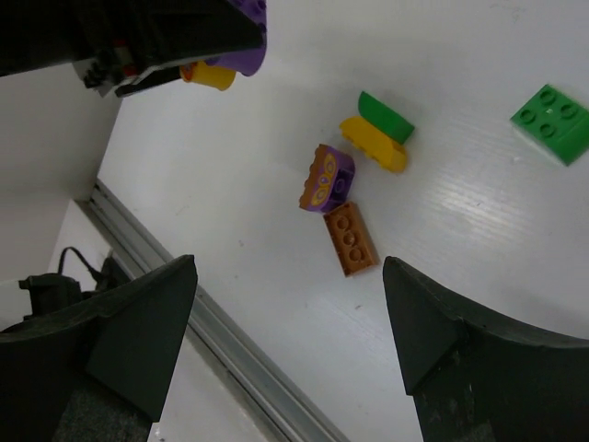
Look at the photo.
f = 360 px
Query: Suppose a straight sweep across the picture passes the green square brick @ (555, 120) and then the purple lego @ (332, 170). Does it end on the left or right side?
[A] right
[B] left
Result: B
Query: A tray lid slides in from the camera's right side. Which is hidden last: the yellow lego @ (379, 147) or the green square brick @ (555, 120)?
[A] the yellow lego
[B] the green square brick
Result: A
